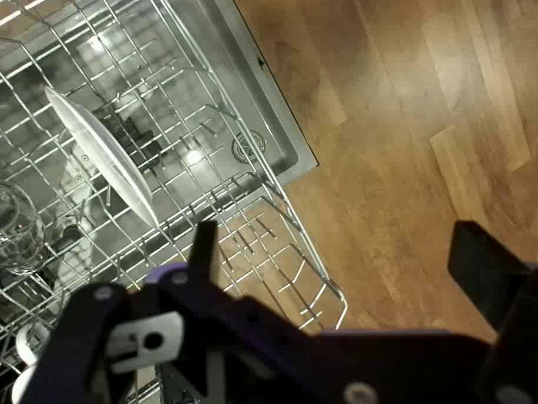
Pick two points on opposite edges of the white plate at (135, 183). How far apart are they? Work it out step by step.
True span ≈ 16.1 cm
Edge pixels: (56, 91), (157, 217)
Span in the image = √((157 - 56)² + (217 - 91)²) = 161 px
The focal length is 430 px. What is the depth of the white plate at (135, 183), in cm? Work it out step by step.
Distance from the camera = focal length · true span / span in the image = 430 · 16.1 / 161 = 43.0 cm
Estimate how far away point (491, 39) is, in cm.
137.0
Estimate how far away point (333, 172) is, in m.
1.357
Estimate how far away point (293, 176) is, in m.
1.065
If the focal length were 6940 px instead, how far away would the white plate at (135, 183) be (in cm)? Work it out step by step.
Distance from the camera = focal length · true span / span in the image = 6940 · 16.1 / 161 = 694.0 cm
